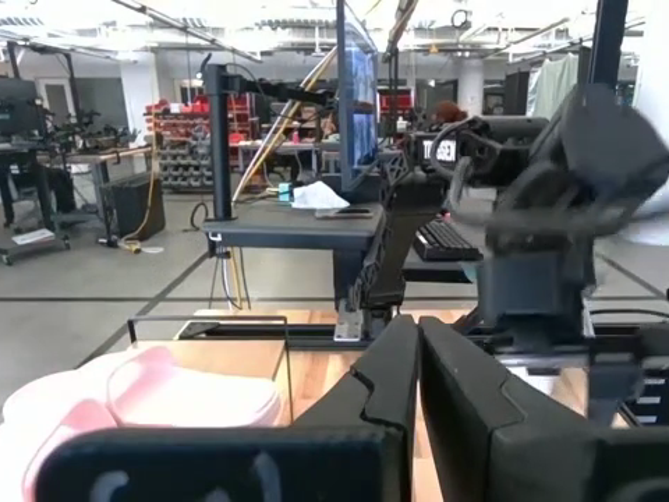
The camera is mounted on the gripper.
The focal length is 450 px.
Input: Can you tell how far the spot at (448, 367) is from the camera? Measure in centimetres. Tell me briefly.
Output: Close to 7.6 centimetres.
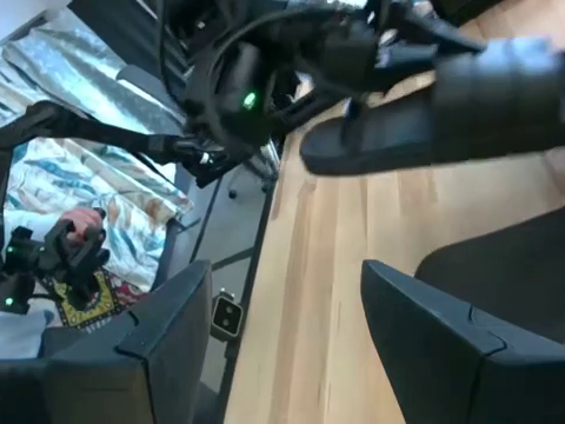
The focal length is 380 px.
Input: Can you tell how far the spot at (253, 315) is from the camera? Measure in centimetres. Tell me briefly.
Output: Close to 51.4 centimetres.
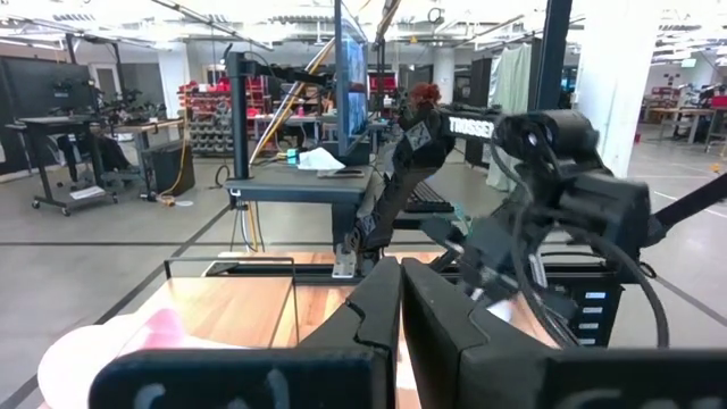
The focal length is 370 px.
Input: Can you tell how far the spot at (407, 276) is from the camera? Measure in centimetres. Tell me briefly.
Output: Close to 9.1 centimetres.
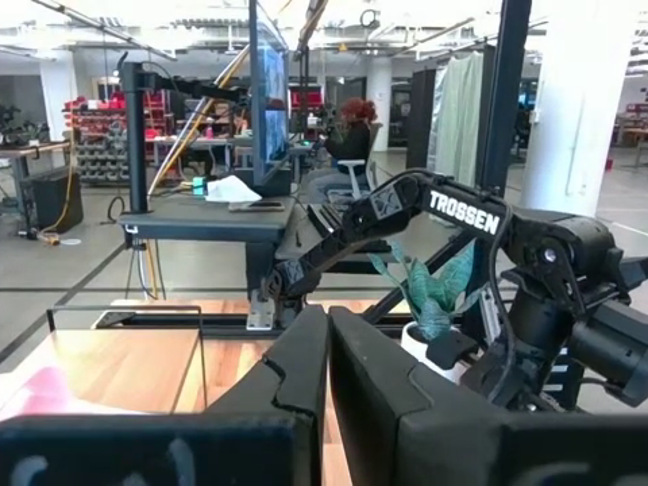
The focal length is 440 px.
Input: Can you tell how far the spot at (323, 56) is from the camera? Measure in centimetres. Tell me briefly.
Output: Close to 476.6 centimetres.
